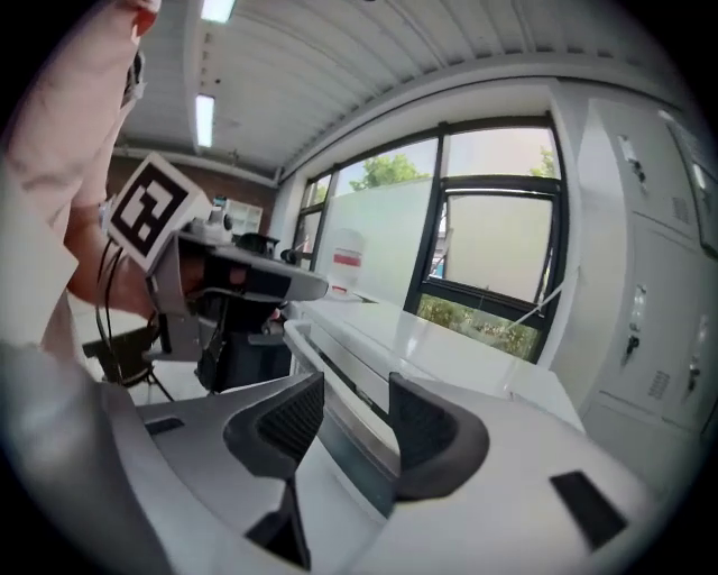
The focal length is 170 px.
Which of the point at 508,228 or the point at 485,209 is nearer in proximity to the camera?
the point at 508,228

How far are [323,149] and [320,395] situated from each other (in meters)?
2.857

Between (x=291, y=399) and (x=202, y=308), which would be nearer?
(x=291, y=399)

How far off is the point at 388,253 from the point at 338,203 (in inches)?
47.39

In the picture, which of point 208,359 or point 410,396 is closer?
point 410,396

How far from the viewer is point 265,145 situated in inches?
84.63

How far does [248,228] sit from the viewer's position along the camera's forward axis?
311.7 cm

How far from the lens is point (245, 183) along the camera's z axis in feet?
9.272

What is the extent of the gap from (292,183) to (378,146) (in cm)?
184.5

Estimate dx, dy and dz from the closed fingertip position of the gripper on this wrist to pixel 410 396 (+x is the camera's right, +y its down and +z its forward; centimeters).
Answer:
(3.2, -0.1, -3.3)

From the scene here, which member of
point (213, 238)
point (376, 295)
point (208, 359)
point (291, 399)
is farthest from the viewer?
point (376, 295)

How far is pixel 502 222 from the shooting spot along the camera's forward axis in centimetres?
92.5

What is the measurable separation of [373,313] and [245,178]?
4.197 m

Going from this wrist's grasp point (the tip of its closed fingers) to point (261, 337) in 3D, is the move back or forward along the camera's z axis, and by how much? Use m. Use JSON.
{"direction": "forward", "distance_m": 0.486}

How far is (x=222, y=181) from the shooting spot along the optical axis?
99.03 inches

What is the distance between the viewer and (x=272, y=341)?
590 millimetres

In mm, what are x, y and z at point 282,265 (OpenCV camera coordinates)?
(-63, -22, 133)

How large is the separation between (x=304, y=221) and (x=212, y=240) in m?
3.164

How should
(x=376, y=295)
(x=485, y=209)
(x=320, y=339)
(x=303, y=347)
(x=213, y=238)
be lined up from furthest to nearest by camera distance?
1. (x=376, y=295)
2. (x=485, y=209)
3. (x=320, y=339)
4. (x=303, y=347)
5. (x=213, y=238)

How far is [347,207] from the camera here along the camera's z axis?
79.36 inches

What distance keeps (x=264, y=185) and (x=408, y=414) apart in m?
4.396

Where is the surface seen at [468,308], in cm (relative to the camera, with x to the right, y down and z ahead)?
(76.5, 11.6, 106.4)

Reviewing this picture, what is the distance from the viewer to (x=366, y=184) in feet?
6.006

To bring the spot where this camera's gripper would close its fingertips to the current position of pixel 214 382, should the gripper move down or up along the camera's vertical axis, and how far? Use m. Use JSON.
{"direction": "down", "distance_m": 0.363}

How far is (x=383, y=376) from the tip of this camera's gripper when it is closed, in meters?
0.066

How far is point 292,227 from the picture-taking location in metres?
2.967

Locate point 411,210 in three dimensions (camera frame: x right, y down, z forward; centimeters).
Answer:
(45.9, -70.9, 136.9)
